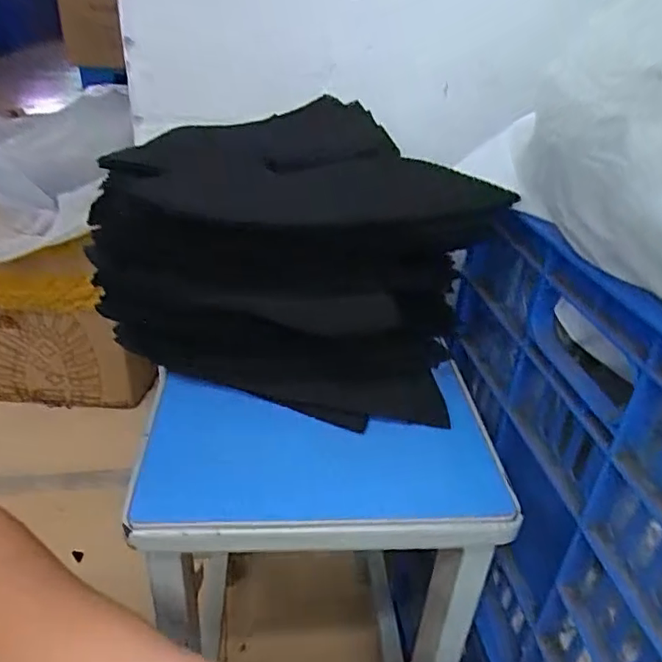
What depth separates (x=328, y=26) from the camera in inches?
14.32

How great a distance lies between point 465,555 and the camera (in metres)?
0.361

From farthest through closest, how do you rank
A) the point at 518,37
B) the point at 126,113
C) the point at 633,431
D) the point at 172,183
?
the point at 126,113
the point at 518,37
the point at 172,183
the point at 633,431

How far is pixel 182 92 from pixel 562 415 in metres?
0.498

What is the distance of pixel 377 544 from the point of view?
1.089 ft

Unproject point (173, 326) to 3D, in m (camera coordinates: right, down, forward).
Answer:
(-0.104, -0.003, 0.372)

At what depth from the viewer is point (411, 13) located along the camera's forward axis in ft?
1.169

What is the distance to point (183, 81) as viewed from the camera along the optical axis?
1.903ft

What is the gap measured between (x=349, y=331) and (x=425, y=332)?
0.057 m

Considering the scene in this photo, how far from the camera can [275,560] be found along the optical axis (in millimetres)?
745

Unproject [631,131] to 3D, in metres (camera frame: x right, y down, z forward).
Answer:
(0.118, -0.078, 0.222)

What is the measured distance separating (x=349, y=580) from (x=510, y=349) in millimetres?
441

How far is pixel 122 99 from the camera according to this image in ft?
3.528

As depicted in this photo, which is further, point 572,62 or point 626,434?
point 572,62

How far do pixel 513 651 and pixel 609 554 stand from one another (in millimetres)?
148

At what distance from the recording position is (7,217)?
31.54 inches

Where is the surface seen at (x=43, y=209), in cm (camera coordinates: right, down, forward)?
(-40.3, -17.0, 79.2)

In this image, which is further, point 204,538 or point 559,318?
point 559,318

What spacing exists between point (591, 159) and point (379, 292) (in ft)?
0.507

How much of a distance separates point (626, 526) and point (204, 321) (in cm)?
26.8

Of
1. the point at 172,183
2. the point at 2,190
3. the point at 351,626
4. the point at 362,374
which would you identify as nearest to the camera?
the point at 172,183

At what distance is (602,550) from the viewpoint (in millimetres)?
304

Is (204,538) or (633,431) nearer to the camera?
(633,431)
